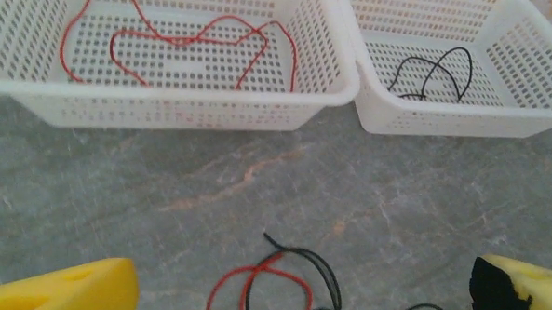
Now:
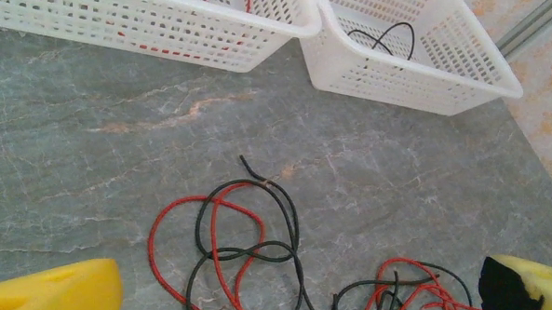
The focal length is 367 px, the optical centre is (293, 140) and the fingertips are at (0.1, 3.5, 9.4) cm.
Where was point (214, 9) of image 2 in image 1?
[252, 97]
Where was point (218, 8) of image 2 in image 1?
[255, 96]
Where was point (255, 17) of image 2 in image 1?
[291, 94]
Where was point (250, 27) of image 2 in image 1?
[286, 106]
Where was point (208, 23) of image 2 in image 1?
[247, 109]
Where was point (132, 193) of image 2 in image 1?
[197, 265]
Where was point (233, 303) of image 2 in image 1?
out of view
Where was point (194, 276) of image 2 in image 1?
out of view
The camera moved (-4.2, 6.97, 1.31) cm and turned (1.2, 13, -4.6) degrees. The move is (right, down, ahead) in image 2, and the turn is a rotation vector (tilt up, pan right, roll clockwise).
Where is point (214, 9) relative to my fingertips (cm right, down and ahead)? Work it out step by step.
Match in image 1: (252, 97)
Lens distortion: small
Corrected for the turn = (252, 97) rotated by (-1.2, -13, 4.6) degrees = (168, 96)
Shift in y = 96 - 9 = 87 px
Pixels from centre = 96 - 140 = -44 px
Depth = (focal length × move down - pixels from centre × move ahead) / shift = (367 × 6.97 - (-44) × 1.31) / 87 = (2557.99 - (-57.64)) / 87 = 2615.63 / 87 = 30.1 cm
Right of the camera = (x - centre x) × depth / focal length = (214 - 293) × 30.1 / 367 = -6.5 cm
Down from the camera = (y - centre y) × depth / focal length = (9 - 140) × 30.1 / 367 = -10.7 cm
Offset = (right, down, depth) - fingertips = (-6.5, -10.7, 30.1) - (0.1, 3.5, 9.4) = (-6.6, -14.2, 20.7) cm
Is that point where the fingertips would close? no
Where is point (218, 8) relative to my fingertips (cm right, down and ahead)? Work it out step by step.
Match in image 1: (255, 96)
Lens distortion: small
Corrected for the turn = (255, 96) rotated by (-1.2, -13, 4.6) degrees = (171, 95)
Shift in y = 95 - 8 = 87 px
Pixels from centre = 95 - 140 = -45 px
Depth = (focal length × move down - pixels from centre × move ahead) / shift = (367 × 6.97 - (-45) × 1.31) / 87 = (2557.99 - (-58.95)) / 87 = 2616.94 / 87 = 30.1 cm
Right of the camera = (x - centre x) × depth / focal length = (218 - 293) × 30.1 / 367 = -6.2 cm
Down from the camera = (y - centre y) × depth / focal length = (8 - 140) × 30.1 / 367 = -10.8 cm
Offset = (right, down, depth) - fingertips = (-6.2, -10.8, 30.1) - (0.1, 3.5, 9.4) = (-6.3, -14.3, 20.7) cm
Is that point where the fingertips would close? no
